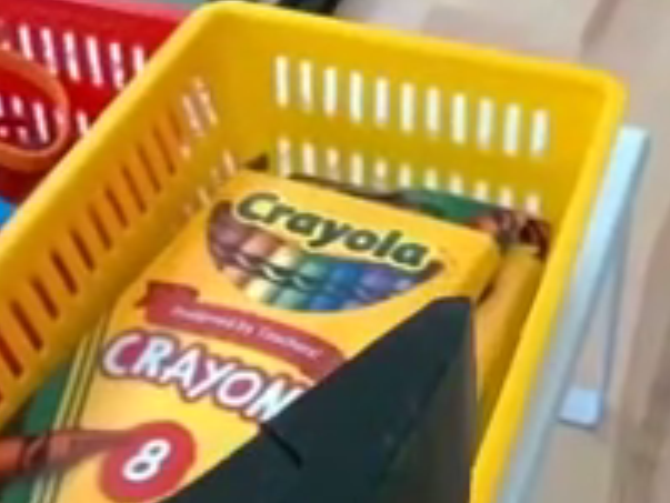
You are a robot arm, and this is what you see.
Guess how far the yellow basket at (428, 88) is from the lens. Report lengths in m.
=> 0.266 m
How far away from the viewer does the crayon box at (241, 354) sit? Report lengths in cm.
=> 23.3 cm
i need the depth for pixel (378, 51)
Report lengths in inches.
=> 10.6 in
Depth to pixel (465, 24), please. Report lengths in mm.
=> 598 mm
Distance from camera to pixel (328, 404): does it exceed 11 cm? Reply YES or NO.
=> NO
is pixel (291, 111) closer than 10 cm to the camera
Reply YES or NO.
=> NO
